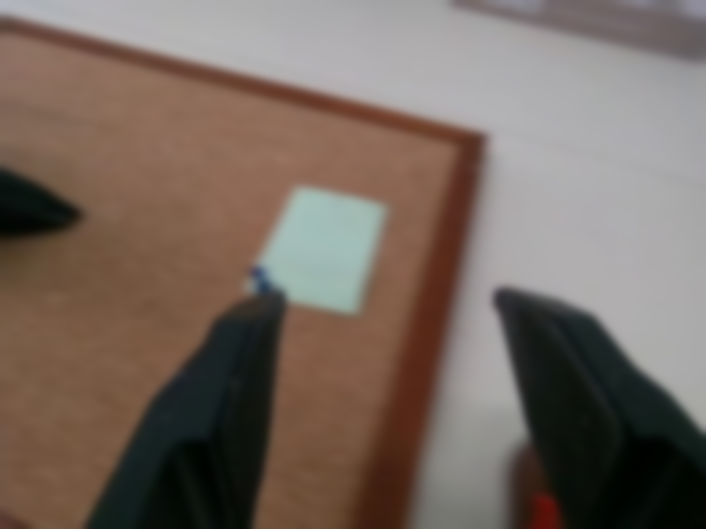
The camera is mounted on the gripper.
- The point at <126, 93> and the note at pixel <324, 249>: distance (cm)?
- about 19.1 cm
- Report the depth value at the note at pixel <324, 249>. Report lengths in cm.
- about 21.1 cm
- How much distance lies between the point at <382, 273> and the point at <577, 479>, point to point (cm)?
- about 13.9 cm
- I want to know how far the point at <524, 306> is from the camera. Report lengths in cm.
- about 9.2 cm
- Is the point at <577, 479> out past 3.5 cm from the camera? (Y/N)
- Y
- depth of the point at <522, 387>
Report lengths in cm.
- about 9.3 cm
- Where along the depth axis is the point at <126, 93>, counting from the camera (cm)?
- about 28.7 cm
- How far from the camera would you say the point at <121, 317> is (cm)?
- about 17.7 cm
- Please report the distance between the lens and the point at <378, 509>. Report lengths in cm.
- about 13.9 cm
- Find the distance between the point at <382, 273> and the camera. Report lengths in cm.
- about 20.3 cm
